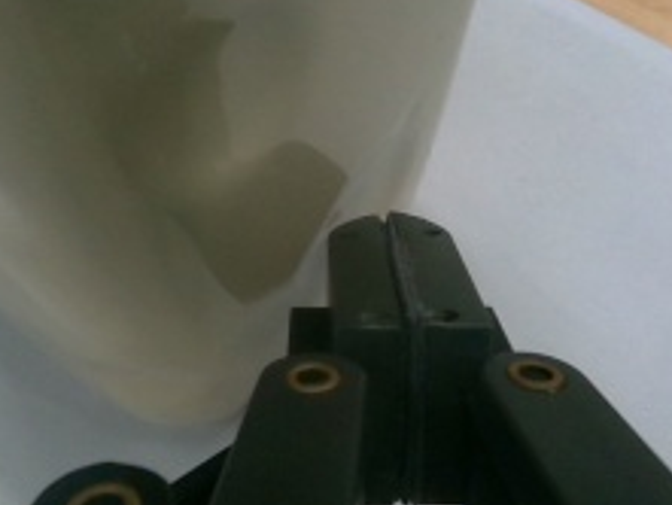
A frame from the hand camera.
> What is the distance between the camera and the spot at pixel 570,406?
Maybe 6.7 centimetres.
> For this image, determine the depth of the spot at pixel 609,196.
I'd say 16.0 centimetres.
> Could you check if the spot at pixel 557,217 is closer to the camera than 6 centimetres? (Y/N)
N
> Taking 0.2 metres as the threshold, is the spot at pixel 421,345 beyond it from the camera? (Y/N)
N
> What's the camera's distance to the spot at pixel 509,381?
7.0 centimetres or so.
